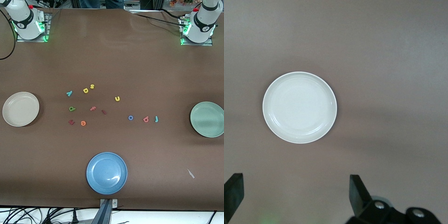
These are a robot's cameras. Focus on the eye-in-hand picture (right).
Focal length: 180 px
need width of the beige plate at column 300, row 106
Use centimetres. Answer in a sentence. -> The breadth of the beige plate at column 300, row 106 is about 19.9 centimetres.
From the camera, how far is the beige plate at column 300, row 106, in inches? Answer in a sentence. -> The beige plate at column 300, row 106 lies at roughly 19.7 inches from the camera.
